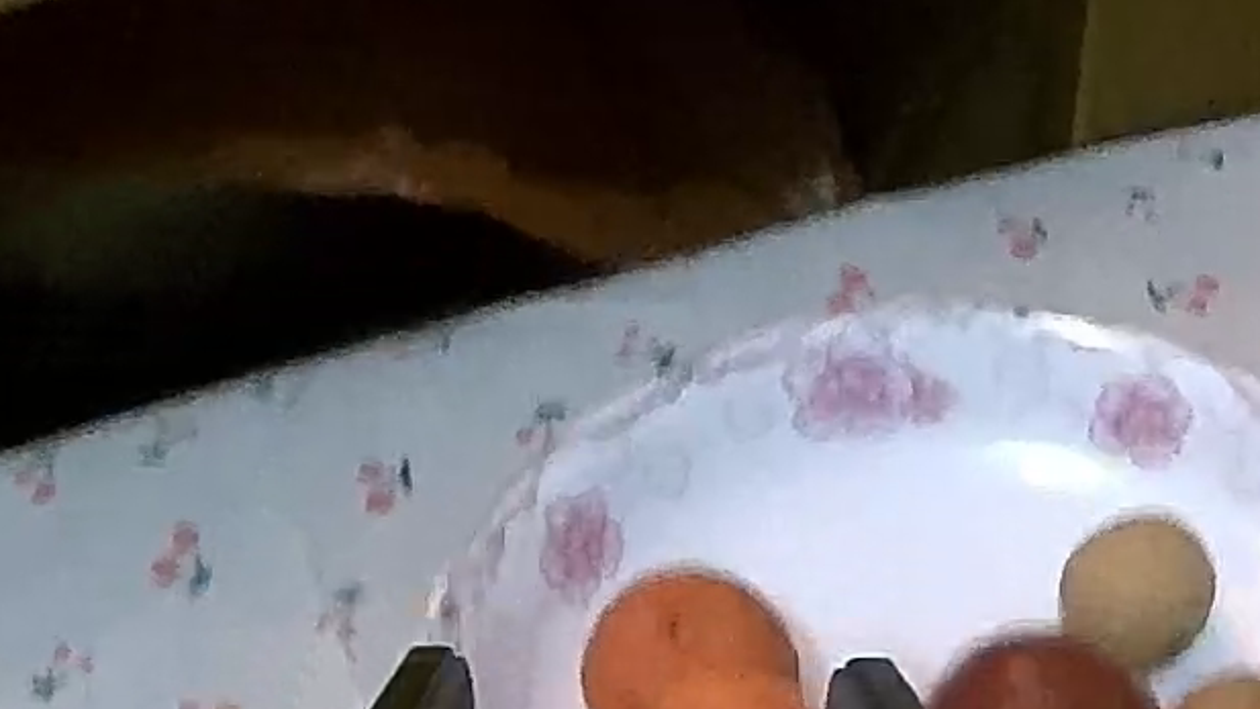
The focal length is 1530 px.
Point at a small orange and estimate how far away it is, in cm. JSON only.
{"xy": [689, 618], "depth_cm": 24.1}
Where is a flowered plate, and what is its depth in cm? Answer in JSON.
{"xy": [893, 470], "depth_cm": 29.1}
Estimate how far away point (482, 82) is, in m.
0.381
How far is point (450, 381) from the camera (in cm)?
33.8
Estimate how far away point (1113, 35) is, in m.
0.370
